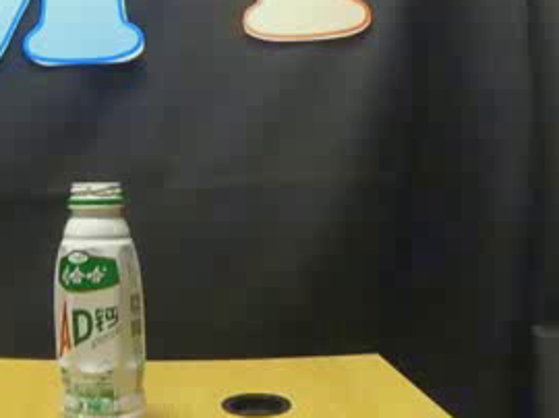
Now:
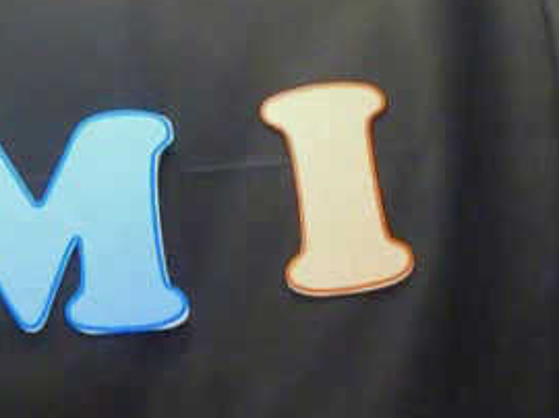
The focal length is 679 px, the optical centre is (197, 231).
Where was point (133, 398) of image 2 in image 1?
[84, 130]
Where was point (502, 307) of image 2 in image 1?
[462, 80]
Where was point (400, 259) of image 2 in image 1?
[357, 14]
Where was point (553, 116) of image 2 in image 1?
out of view
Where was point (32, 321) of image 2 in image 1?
out of view
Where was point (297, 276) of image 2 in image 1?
[253, 21]
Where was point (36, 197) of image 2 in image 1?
out of view
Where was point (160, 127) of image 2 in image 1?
out of view
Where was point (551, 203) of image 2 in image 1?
out of view
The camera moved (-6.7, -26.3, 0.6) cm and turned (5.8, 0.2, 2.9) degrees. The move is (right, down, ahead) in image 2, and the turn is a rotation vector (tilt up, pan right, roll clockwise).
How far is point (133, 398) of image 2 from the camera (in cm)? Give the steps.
In image 1: (84, 130)
Lens distortion: too large to triangulate
Depth by eye ≈ 77.5 cm
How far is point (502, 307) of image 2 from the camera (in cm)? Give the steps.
In image 1: (462, 80)
Lens distortion: too large to triangulate
Depth by eye ≈ 79.5 cm
